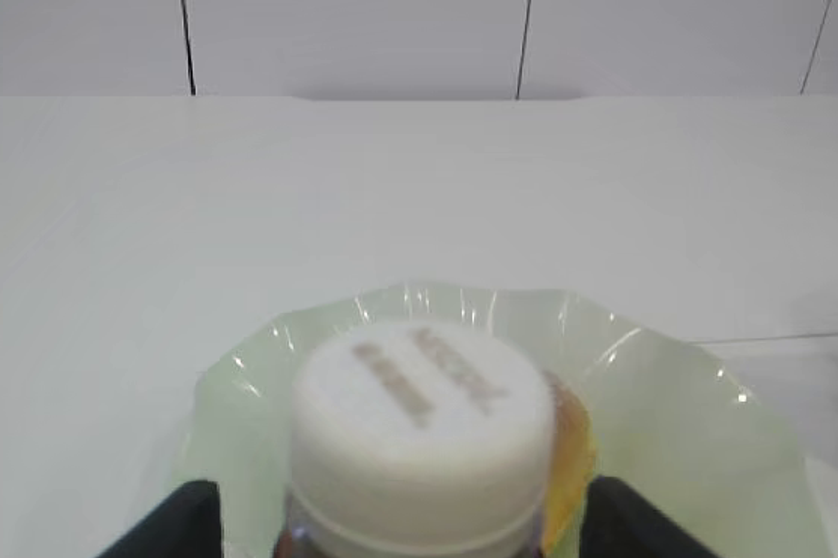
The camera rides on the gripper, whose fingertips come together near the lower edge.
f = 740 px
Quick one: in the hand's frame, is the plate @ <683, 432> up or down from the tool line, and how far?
2.7in down
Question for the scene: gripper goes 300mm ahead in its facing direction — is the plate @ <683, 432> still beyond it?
No
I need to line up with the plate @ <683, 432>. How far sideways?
4.5in right
